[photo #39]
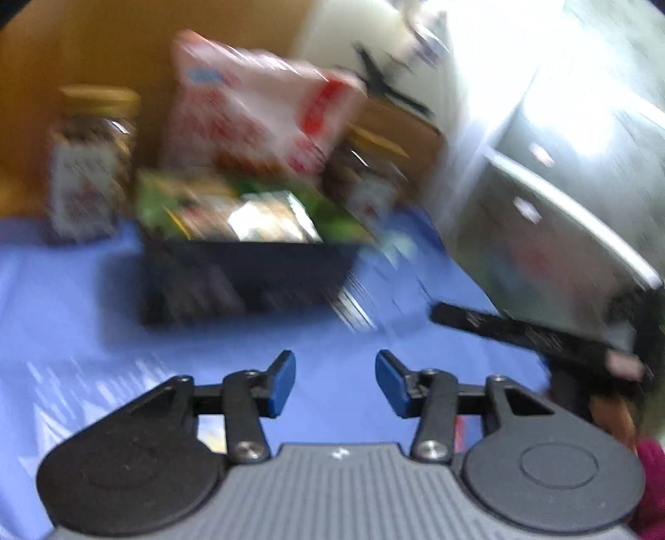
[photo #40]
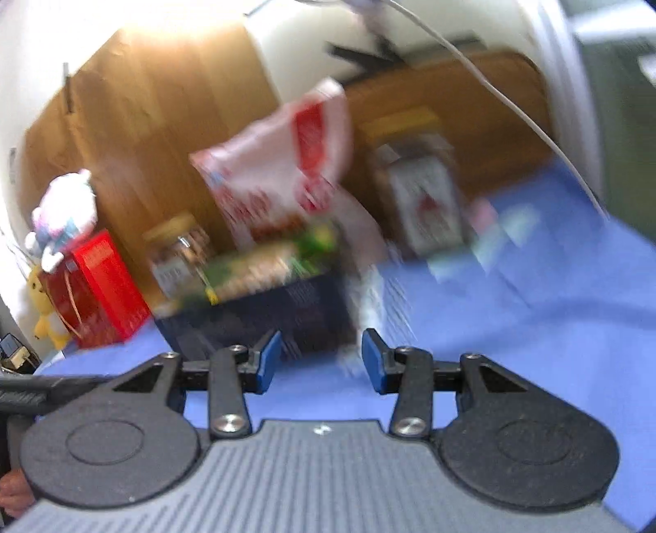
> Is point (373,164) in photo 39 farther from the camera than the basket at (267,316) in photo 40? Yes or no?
Yes
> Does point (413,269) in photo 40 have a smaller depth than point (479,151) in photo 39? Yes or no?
Yes
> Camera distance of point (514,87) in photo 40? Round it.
12 inches
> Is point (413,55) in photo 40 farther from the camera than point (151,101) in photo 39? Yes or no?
Yes
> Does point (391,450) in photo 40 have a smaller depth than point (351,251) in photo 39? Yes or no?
Yes
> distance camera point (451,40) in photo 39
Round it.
16 inches
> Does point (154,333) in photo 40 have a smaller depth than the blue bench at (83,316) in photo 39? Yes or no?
No
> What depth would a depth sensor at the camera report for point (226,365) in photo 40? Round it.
3 inches
